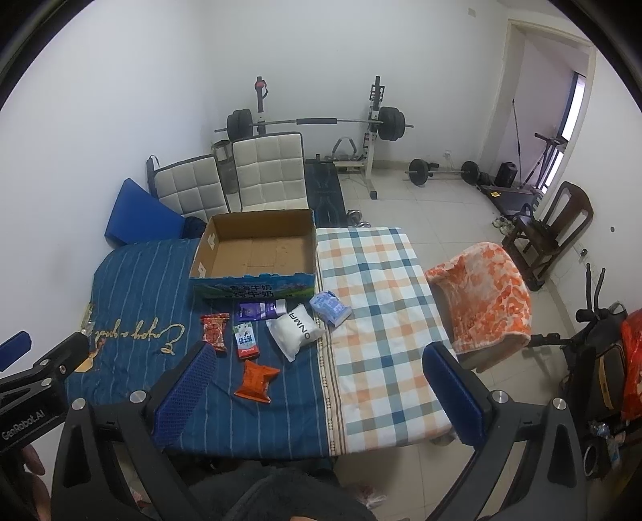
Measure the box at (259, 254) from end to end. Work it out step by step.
Actual size ≈ 35.7 cm
Opposite edges: (194, 257), (315, 252)
Size in pixels = √((315 - 194)² + (257 - 252)²) = 121 px
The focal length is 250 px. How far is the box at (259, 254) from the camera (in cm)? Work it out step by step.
Depth = focal length · actual size / size in pixels = 250 · 35.7 / 121 = 73.8 cm
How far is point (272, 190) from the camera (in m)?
1.38
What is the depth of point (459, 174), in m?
2.52
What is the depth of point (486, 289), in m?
0.67
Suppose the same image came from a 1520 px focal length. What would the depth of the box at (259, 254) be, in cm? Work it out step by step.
Depth = focal length · actual size / size in pixels = 1520 · 35.7 / 121 = 448.5 cm
